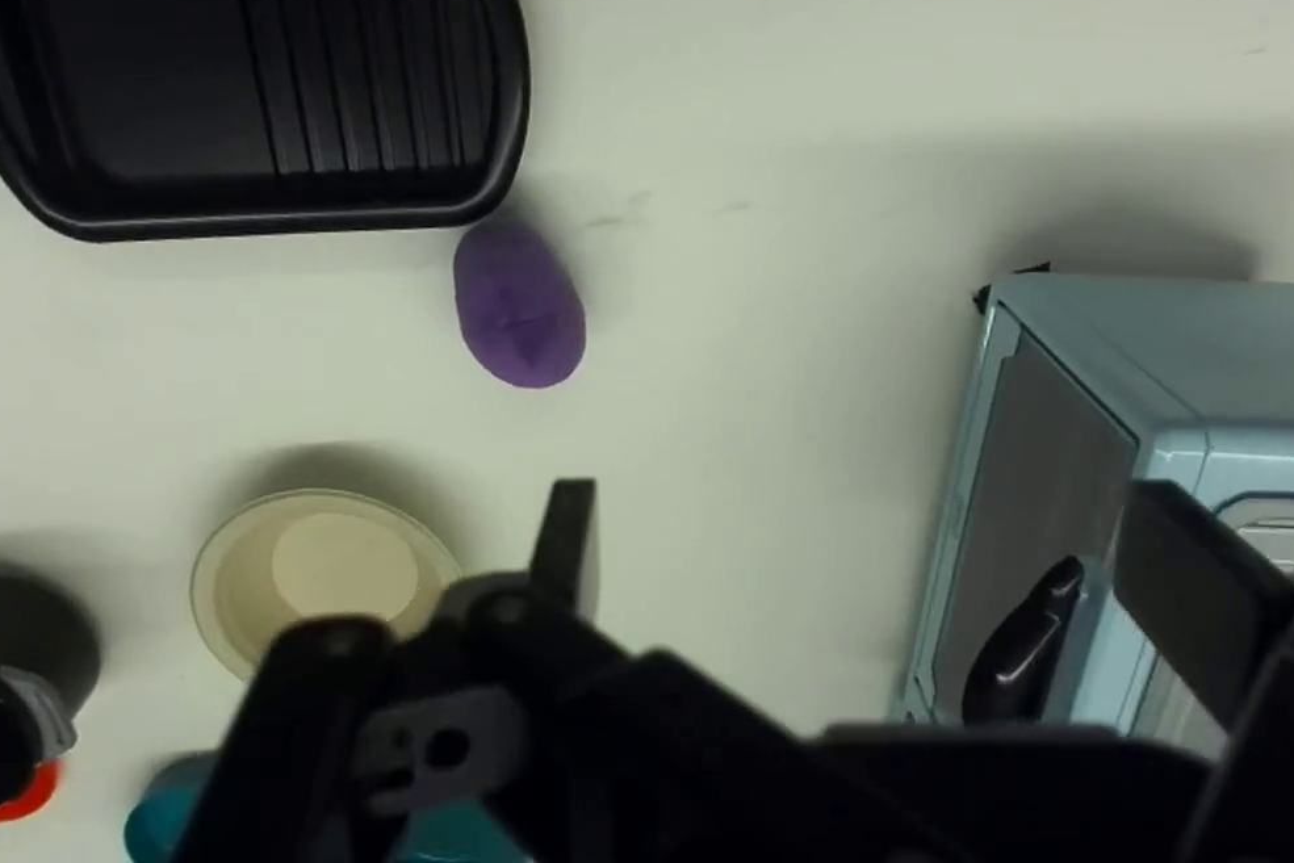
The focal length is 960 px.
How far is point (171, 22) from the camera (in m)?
0.451
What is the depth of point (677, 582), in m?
0.616
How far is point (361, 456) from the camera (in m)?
0.560
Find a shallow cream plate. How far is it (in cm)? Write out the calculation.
Pixel: (318, 552)
Endpoints: (192, 604), (438, 541)
Size in pixels = √((438 − 192)² + (604 − 541)²) = 254 px
Real size ≈ 14.6 cm
Distance from the camera = focal length × real size / size in pixels = 960 × 14.6 / 254 = 55.2 cm
